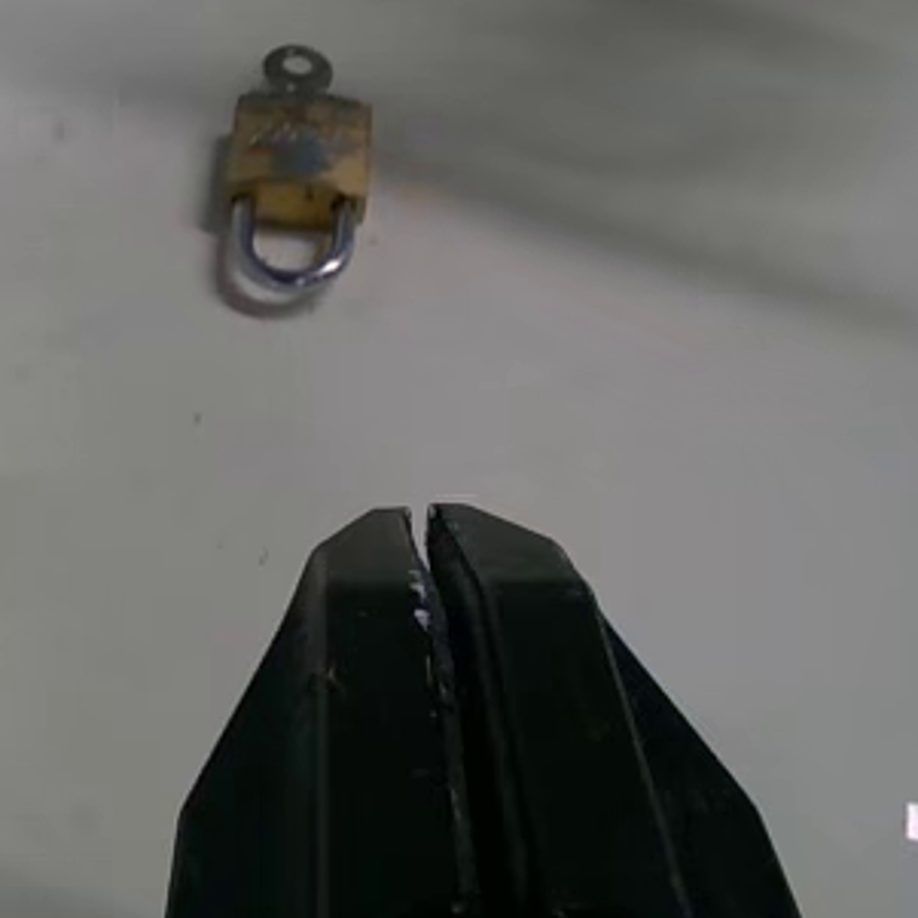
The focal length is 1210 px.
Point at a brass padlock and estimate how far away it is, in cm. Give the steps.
Location: (297, 150)
Edges: (225, 159), (367, 182)
Size in pixels = √((367 - 225)² + (182 - 159)²) = 144 px
Real size ≈ 2.3 cm
Distance from the camera = focal length × real size / size in pixels = 1210 × 2.3 / 144 = 19.3 cm
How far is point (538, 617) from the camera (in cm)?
7.4
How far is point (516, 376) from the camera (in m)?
0.18
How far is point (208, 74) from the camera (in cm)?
21.5
